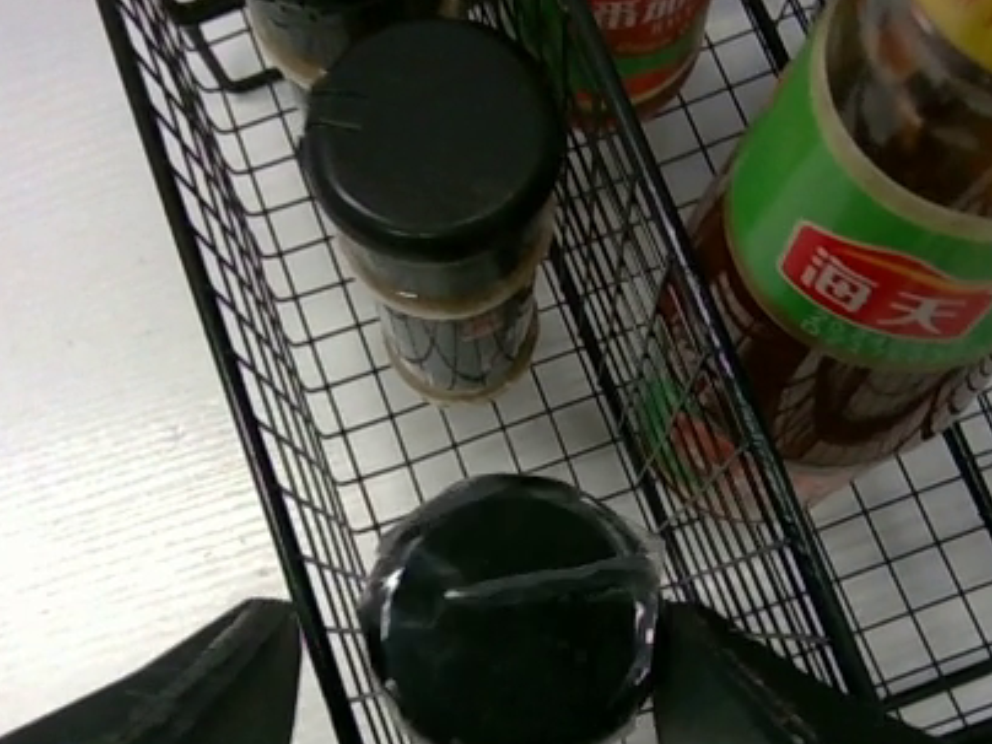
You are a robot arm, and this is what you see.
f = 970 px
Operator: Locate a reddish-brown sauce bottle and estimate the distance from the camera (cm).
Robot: (922, 224), 8.8 centimeters
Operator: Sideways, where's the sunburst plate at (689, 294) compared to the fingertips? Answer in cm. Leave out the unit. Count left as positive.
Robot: Not in view.
